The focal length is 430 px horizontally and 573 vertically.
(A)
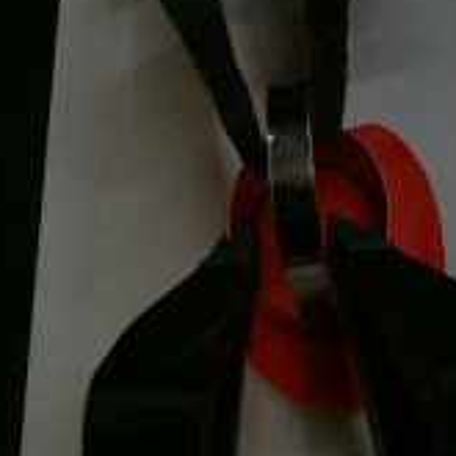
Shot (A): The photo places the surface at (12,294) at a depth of 200 millimetres.
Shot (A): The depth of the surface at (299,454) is 146 millimetres.
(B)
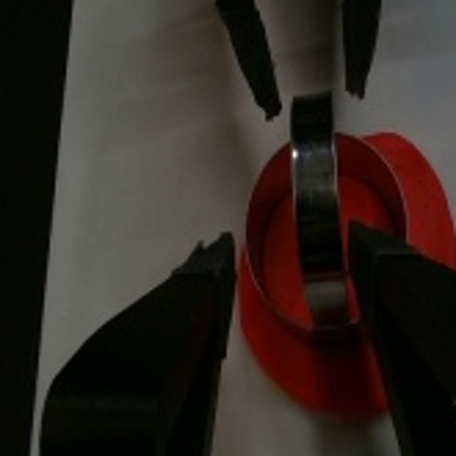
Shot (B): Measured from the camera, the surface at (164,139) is 207 millimetres away.
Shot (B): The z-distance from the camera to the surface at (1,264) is 213 millimetres.
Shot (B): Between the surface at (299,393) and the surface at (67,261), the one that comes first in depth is the surface at (299,393).
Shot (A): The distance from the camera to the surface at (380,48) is 182 millimetres.
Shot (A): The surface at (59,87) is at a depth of 230 millimetres.
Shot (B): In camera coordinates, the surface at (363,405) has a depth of 144 millimetres.
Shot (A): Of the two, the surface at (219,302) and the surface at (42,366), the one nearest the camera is the surface at (219,302).
